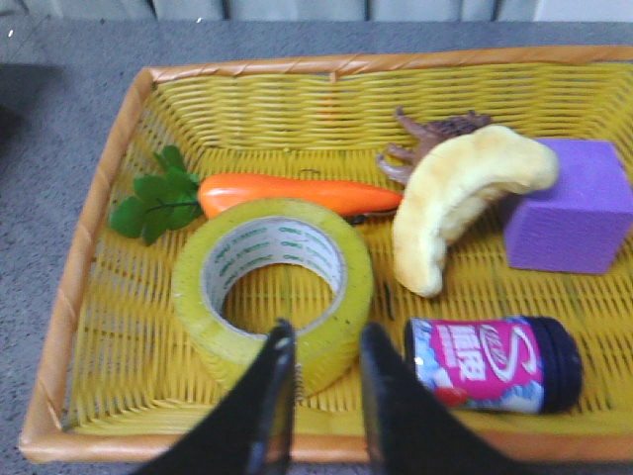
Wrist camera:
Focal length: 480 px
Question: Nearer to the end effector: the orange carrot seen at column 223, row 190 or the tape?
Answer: the tape

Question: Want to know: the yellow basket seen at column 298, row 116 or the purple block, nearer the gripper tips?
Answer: the purple block

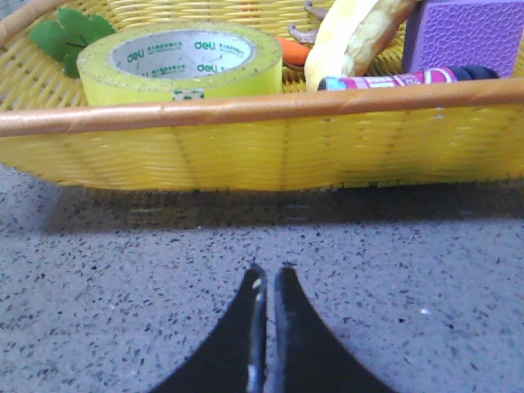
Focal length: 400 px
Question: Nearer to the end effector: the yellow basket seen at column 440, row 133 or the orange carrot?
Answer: the yellow basket

